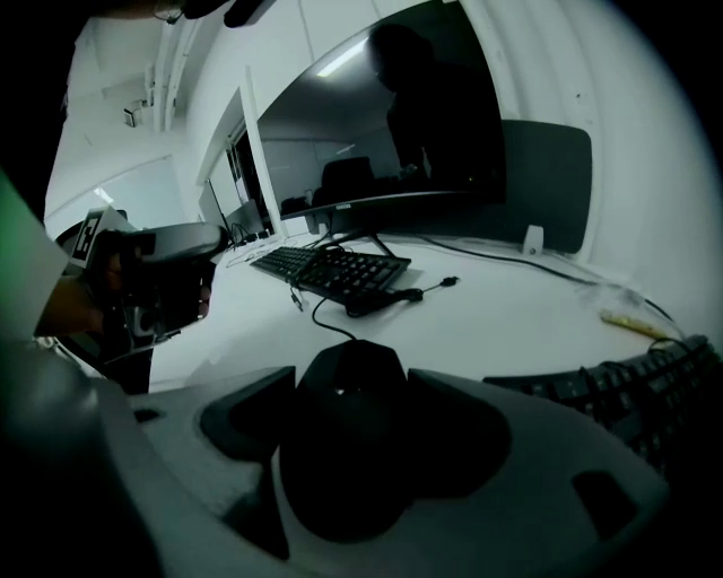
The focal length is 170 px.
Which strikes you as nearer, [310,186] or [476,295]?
[476,295]

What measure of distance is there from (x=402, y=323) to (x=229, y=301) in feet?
1.154

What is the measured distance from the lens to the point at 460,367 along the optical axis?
0.128 metres

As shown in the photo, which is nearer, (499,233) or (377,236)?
(499,233)

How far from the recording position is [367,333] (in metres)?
0.187

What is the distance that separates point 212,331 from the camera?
0.239 metres

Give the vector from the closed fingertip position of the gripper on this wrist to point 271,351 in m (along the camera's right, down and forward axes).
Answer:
(-0.096, 0.025, 0.081)

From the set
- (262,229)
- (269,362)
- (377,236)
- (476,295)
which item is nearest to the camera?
(269,362)

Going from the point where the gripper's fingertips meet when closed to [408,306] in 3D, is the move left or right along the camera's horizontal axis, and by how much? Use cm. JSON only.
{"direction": "right", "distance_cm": 7.3}

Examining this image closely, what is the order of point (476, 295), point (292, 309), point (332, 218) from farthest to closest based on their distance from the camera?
1. point (332, 218)
2. point (292, 309)
3. point (476, 295)

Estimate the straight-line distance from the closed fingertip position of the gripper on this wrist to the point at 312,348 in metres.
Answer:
0.088

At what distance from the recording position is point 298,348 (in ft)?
0.608

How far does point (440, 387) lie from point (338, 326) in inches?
5.55

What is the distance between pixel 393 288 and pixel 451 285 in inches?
3.35

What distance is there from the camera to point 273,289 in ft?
1.064

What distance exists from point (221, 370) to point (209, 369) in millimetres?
26

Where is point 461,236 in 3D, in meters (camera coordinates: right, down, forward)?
(0.249, -0.121, 0.359)

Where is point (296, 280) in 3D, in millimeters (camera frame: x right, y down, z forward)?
(-104, -12, 285)

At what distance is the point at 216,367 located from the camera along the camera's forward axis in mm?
173

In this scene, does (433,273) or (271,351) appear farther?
(433,273)

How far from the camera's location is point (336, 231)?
57.1 centimetres

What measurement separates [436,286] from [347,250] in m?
0.273

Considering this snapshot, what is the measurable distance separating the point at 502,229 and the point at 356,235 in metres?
0.357

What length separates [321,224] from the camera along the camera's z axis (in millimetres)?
579

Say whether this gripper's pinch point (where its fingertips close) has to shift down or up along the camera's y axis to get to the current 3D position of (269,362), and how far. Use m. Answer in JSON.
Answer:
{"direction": "down", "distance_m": 0.033}

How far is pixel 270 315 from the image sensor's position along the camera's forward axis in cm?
25.2

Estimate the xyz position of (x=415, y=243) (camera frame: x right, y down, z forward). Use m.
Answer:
(0.137, -0.104, 0.382)
